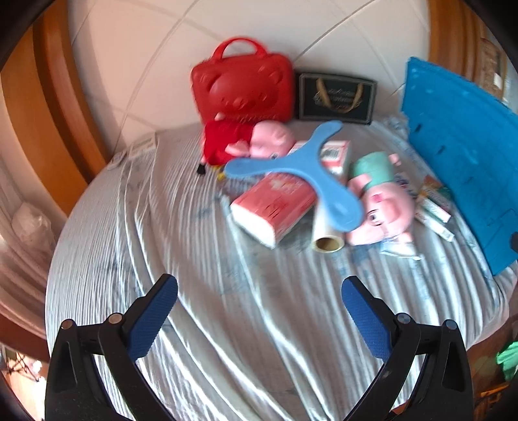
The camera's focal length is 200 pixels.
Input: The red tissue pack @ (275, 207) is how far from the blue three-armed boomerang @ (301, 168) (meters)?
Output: It's about 0.088 m.
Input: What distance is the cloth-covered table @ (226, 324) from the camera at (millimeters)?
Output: The depth is 238 mm.
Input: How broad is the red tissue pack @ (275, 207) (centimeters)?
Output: Maybe 12.2 cm.
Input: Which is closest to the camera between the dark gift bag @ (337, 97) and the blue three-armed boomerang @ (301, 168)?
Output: The blue three-armed boomerang is the nearer one.
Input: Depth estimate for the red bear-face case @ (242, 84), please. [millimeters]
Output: Roughly 440 mm.
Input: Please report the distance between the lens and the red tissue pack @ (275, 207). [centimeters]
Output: Looks like 28.5 cm.
